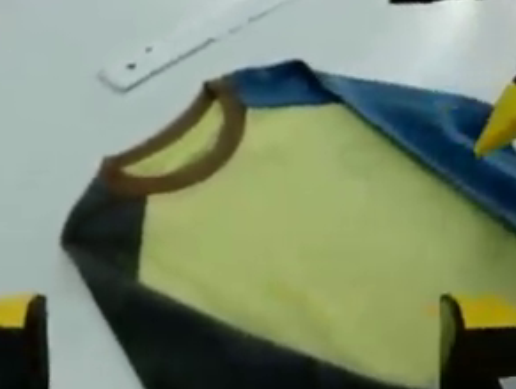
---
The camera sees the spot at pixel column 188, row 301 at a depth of 22.3 cm.
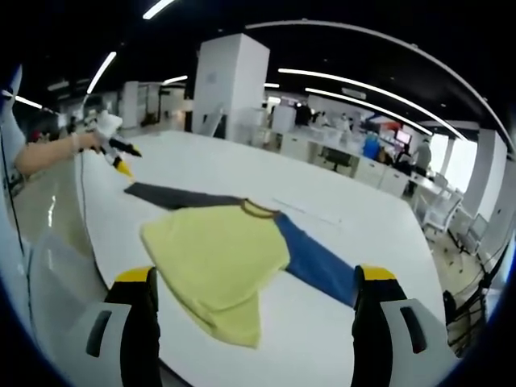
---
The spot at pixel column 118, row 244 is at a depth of 31.6 cm.
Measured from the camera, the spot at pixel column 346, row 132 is 206.0 cm away.
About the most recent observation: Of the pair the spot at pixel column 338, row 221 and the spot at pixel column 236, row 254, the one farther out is the spot at pixel column 338, row 221.
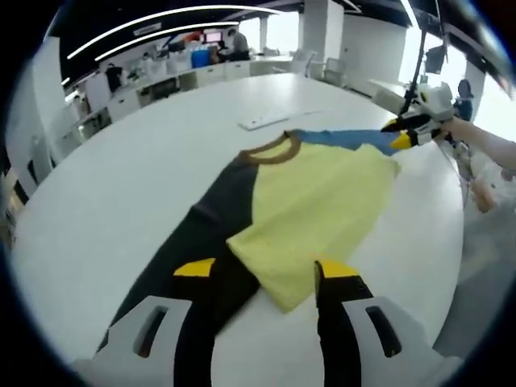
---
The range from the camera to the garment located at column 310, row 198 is 25.0 cm.
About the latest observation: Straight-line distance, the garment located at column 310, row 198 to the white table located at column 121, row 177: 39.0 cm.
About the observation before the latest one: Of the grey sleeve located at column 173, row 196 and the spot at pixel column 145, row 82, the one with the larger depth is the spot at pixel column 145, row 82.
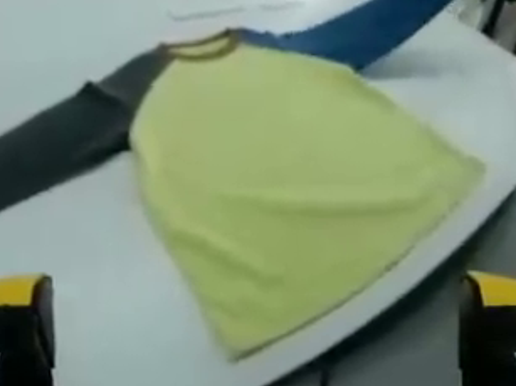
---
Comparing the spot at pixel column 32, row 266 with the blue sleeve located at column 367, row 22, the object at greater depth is the blue sleeve located at column 367, row 22.
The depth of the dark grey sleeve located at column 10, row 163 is 32.9 cm.
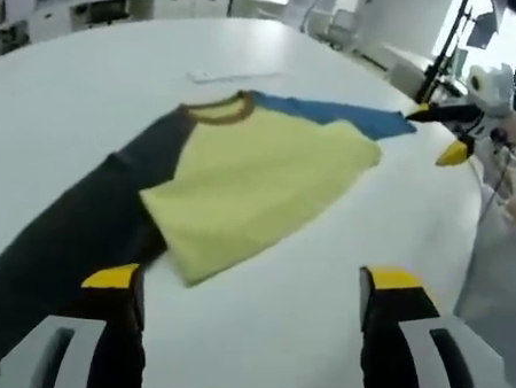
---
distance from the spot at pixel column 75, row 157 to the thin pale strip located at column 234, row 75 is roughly 36.6 cm
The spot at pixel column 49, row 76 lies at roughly 34.8 cm from the camera.
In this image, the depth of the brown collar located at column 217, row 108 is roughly 37.5 cm.
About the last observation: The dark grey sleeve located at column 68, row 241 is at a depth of 18.1 cm.
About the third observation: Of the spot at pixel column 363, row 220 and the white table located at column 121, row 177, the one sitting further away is the white table located at column 121, row 177.
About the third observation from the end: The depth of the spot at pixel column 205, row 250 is 19.1 cm.
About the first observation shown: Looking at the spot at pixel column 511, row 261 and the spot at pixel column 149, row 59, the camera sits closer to the spot at pixel column 511, row 261.
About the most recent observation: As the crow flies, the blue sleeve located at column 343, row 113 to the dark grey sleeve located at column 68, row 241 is 51.9 cm.
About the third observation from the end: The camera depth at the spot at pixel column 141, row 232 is 20.0 cm.
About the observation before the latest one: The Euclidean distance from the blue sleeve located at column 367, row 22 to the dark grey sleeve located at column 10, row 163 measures 55.9 cm.
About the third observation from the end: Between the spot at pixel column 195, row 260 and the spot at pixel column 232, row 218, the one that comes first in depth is the spot at pixel column 195, row 260.
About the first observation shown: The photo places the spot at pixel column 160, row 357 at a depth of 19.4 cm.
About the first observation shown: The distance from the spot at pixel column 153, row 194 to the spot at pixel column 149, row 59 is 18.4 cm.
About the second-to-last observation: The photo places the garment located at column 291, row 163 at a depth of 38.0 cm.
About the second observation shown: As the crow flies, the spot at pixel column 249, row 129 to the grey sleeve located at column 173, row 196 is 293.3 cm.
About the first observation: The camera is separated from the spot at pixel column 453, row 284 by 22.9 cm.
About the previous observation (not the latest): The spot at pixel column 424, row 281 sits 30.3 cm from the camera.
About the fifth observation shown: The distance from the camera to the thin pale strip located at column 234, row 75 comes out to 47.8 cm.
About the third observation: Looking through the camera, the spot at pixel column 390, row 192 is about 26.3 cm away.
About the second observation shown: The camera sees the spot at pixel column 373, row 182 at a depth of 192.6 cm.
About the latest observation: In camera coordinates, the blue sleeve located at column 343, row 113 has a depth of 47.5 cm.
